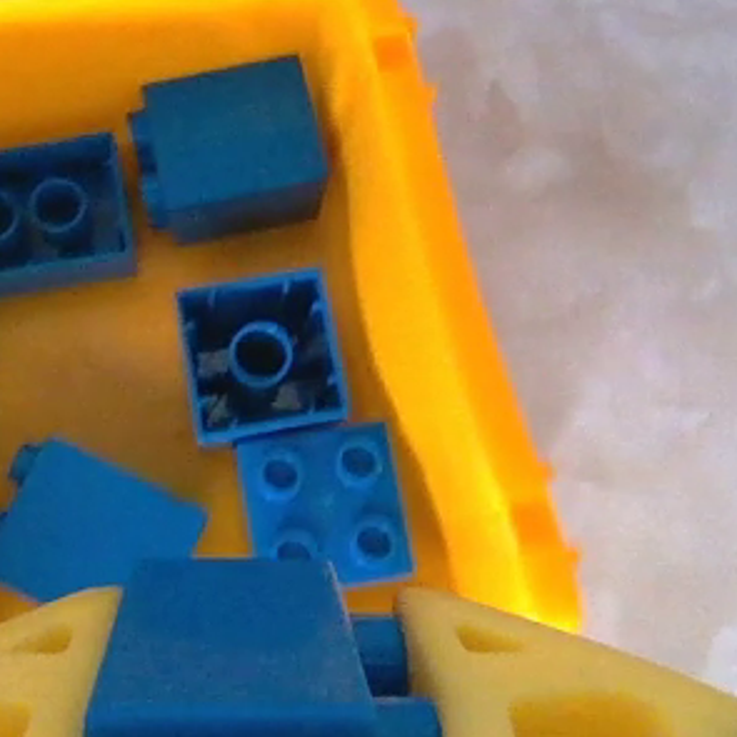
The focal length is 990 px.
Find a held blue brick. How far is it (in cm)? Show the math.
Pixel: (218, 675)
Opposite edges: (88, 710), (433, 710)
Apparent size = 433 - 88 = 345 px
Physical size: about 2.4 cm
Depth = focal length * physical size / apparent size = 990 * 2.4 / 345 = 6.9 cm
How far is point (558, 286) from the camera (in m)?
0.254
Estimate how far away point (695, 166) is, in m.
0.263
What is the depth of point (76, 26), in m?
0.198
